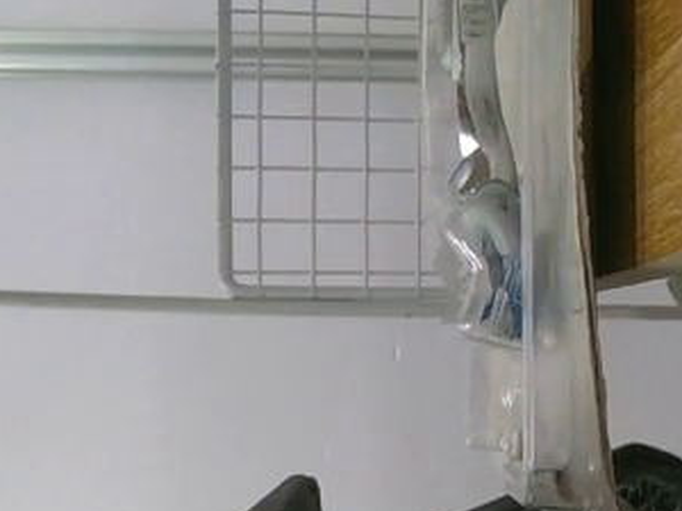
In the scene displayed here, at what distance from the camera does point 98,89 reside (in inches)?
29.70

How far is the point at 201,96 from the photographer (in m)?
0.753

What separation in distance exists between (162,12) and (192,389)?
28.6 centimetres

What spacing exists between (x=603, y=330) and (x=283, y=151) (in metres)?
0.303

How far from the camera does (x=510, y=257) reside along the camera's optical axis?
0.119 m

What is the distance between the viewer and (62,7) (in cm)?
70.3

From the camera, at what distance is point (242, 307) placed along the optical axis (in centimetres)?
21.9

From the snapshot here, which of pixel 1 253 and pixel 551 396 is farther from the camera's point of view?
pixel 1 253

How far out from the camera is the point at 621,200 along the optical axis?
115 millimetres

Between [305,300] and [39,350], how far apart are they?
564mm

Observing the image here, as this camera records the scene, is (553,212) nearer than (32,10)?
Yes

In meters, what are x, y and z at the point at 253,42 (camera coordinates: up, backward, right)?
(0.165, -0.738, -0.065)

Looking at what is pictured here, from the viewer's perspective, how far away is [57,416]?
28.63 inches

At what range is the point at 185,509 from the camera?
71.8cm

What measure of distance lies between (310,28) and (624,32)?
2.089 feet

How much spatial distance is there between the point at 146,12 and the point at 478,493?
45.2cm

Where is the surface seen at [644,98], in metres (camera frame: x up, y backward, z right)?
(0.019, -0.106, 0.036)

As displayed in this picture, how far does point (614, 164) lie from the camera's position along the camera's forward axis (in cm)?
11.7

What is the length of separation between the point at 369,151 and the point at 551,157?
63.9cm

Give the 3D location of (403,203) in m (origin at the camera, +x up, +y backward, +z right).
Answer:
(0.042, -0.742, 0.053)
